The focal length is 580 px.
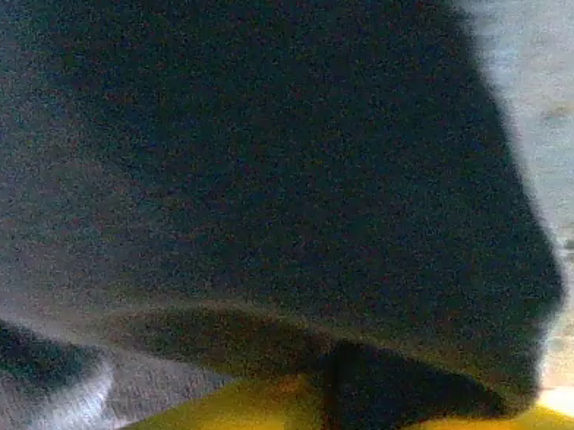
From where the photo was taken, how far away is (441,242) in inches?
2.43

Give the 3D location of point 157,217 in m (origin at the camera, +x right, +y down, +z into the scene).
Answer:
(-0.014, 0.000, 0.064)

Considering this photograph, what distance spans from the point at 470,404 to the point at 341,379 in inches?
0.68

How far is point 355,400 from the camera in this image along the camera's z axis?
0.077 meters

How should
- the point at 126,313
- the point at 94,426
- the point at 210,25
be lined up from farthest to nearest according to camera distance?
the point at 94,426 > the point at 126,313 > the point at 210,25

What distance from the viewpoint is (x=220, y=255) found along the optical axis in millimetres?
66

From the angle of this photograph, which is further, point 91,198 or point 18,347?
point 18,347

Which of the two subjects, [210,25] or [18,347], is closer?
[210,25]

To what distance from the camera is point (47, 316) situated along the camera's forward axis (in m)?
0.078

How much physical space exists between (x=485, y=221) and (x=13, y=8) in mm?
51

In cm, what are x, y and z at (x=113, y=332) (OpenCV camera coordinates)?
(-2.3, 1.6, 8.1)

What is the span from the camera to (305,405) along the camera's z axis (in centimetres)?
7.4

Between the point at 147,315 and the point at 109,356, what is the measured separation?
0.064 feet

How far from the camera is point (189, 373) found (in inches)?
3.65

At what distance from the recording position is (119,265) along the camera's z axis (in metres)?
0.069

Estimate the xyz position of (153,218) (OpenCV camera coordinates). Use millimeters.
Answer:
(-14, 0, 64)

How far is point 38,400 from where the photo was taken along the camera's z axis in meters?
0.094

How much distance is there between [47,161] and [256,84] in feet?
0.079

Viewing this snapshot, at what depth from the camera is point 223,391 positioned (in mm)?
79

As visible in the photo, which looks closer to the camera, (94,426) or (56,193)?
(56,193)

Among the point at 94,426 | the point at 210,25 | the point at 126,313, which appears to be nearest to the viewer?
the point at 210,25
